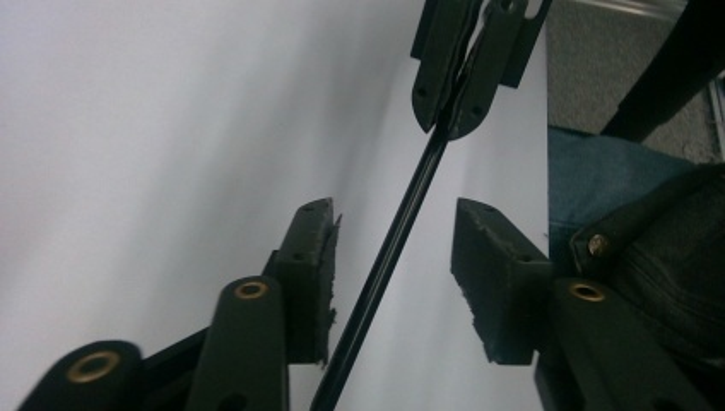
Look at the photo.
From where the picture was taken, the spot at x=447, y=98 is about 4.3 in away.
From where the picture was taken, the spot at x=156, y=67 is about 8.7 in away.
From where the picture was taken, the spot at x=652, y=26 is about 46.7 in away.
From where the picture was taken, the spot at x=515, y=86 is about 4.2 in away.
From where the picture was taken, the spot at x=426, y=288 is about 7.4 in away.
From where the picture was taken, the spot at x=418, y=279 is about 7.4 in away.
